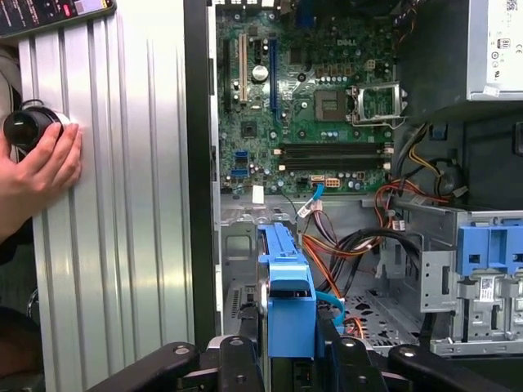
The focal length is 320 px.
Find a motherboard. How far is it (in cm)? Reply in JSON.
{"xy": [292, 71], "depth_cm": 43.9}
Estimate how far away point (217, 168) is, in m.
0.29
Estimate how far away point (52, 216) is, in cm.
46.2
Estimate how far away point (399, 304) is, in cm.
43.5
